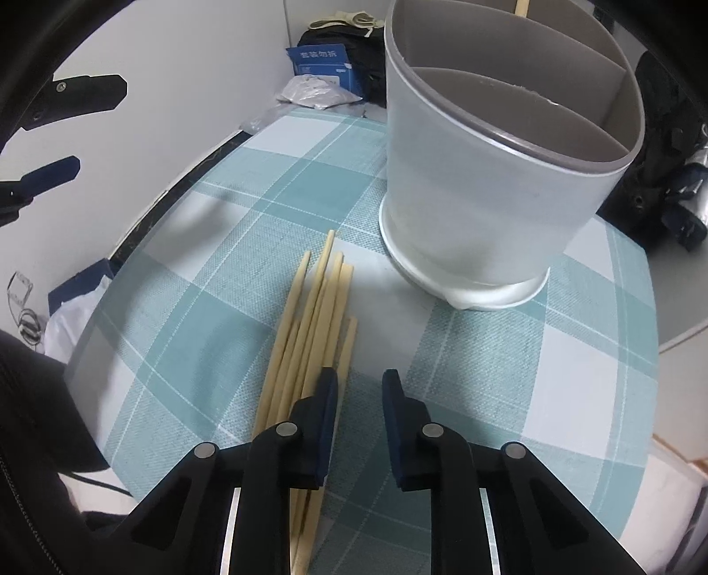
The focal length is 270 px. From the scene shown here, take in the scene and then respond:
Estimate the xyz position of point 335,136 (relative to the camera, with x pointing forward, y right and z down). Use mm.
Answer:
(226, -25, -164)

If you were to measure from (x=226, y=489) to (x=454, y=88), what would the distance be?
14.5 centimetres

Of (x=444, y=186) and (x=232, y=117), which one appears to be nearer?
(x=444, y=186)

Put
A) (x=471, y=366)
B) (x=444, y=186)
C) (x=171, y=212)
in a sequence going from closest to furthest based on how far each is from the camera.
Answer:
(x=444, y=186)
(x=471, y=366)
(x=171, y=212)

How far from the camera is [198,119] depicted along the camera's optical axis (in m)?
0.67

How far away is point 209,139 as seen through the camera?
2.513 feet

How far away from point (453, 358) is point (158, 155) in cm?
102.8

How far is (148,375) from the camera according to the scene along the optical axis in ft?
0.42

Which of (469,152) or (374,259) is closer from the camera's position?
(469,152)

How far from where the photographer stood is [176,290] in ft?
0.50

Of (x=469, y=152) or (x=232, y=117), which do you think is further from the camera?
(x=232, y=117)

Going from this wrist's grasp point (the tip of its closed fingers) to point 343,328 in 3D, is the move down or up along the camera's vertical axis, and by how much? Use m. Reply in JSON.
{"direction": "up", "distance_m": 0.025}

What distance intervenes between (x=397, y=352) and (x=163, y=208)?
101.2 centimetres

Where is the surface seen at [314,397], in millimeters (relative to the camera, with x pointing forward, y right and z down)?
(96, -17, 34)

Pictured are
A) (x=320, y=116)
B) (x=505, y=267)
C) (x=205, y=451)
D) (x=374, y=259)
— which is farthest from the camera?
(x=320, y=116)

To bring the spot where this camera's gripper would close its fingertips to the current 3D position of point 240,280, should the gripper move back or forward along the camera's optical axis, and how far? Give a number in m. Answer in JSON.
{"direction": "forward", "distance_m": 0.027}

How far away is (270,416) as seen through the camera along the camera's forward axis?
0.12 metres

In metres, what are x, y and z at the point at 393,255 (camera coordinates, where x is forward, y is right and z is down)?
(0.149, 0.018, -0.028)

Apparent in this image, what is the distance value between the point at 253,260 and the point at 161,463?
0.14 metres

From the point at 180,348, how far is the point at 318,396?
10.1 centimetres

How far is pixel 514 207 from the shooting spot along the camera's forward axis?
0.08 m

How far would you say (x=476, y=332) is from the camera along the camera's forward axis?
5.55 inches

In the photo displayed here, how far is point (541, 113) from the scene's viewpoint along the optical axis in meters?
0.06

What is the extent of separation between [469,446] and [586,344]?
0.14m

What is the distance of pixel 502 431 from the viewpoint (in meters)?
0.12

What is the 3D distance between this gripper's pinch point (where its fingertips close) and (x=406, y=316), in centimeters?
4.2

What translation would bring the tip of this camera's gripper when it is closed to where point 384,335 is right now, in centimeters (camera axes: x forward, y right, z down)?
(1.2, 1.1, -2.2)
